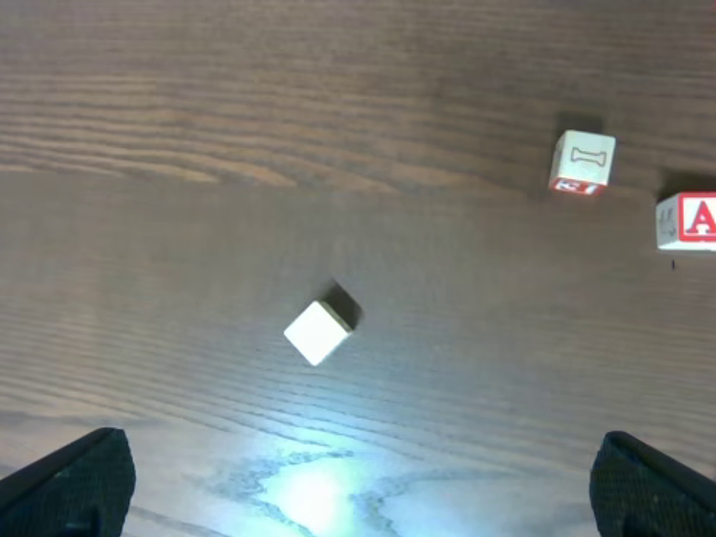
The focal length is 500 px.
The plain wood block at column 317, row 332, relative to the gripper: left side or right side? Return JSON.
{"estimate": "left"}
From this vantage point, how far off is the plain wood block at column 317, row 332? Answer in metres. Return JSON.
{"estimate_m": 0.322}
